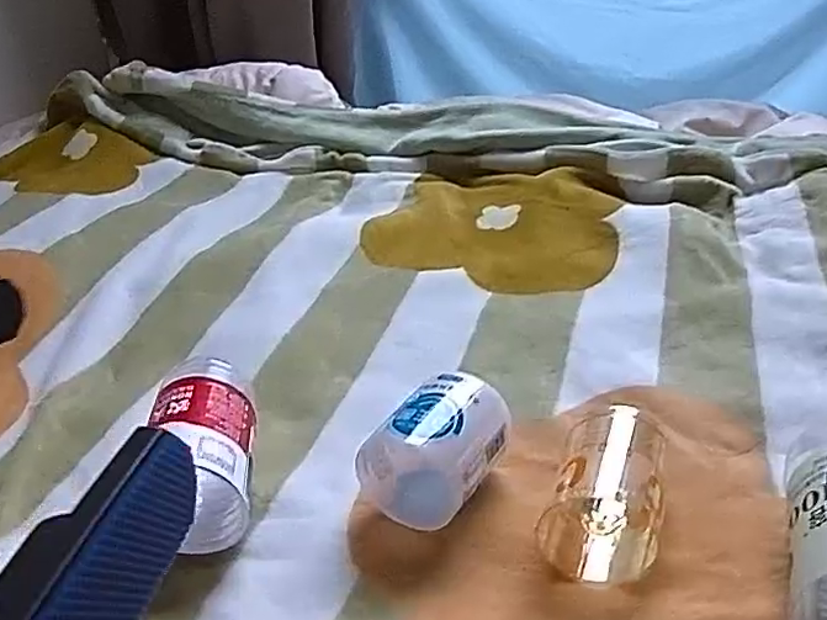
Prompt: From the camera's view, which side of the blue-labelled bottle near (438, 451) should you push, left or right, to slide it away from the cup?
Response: Right.

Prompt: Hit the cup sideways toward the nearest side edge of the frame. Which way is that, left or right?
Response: Right.

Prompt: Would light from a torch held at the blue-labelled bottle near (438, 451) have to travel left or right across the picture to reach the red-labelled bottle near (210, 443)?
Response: Left.

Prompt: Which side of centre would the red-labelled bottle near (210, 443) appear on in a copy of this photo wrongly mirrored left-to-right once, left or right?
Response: Right.

